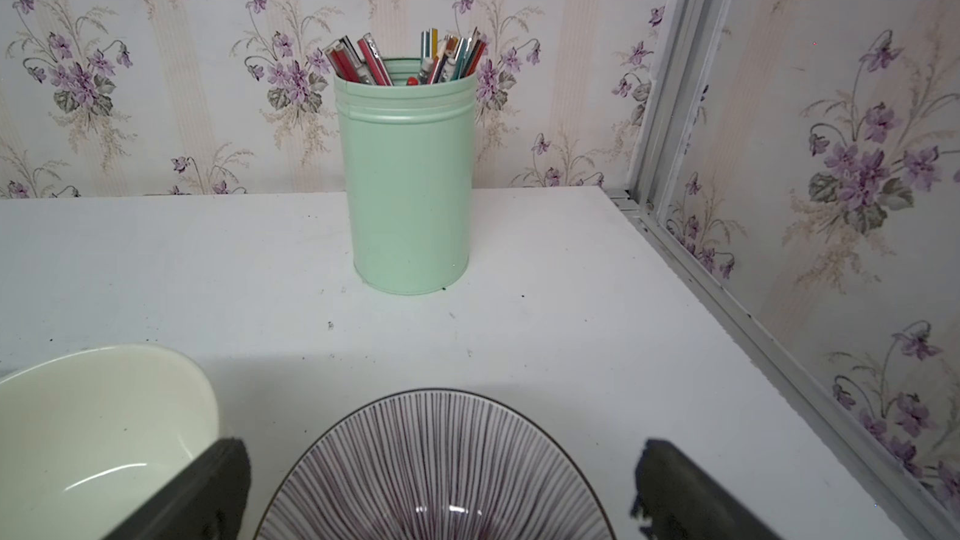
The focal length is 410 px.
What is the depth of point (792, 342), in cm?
35.6
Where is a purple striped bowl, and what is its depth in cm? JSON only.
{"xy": [434, 529], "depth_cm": 16.7}
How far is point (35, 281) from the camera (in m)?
0.345
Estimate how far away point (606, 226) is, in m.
0.429
